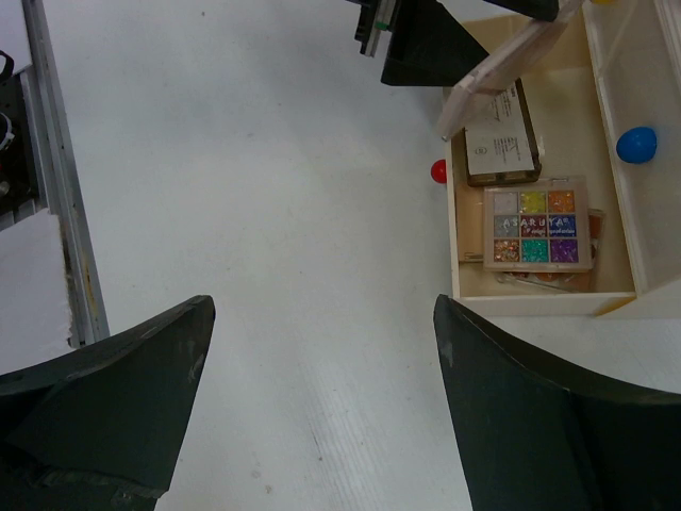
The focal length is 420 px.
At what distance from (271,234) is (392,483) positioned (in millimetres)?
231

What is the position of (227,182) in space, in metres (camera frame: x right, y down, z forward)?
(-0.115, -0.080, 0.421)

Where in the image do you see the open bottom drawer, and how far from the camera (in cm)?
(532,305), 27.9 cm

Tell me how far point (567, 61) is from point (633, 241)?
20.3cm

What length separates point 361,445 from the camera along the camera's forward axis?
1.047 feet

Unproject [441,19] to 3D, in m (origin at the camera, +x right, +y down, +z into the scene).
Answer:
(0.066, -0.158, 0.270)

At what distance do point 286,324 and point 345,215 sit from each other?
11.0cm

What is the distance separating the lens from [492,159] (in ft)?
1.029

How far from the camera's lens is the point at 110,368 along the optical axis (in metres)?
0.085

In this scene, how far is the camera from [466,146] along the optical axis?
1.081 ft

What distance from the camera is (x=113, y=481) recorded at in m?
0.086

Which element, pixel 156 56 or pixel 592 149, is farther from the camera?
pixel 156 56

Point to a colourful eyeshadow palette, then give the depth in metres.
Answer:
(532, 224), 0.303 metres

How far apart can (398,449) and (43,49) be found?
2.202 ft

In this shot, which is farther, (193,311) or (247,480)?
(247,480)

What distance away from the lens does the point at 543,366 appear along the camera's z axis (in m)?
0.086

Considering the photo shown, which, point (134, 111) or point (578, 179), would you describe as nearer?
point (578, 179)

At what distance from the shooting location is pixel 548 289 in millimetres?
316

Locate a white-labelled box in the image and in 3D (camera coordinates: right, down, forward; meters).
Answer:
[500, 141], at (0.124, -0.094, 0.322)

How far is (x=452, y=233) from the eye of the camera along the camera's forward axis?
27.2 centimetres
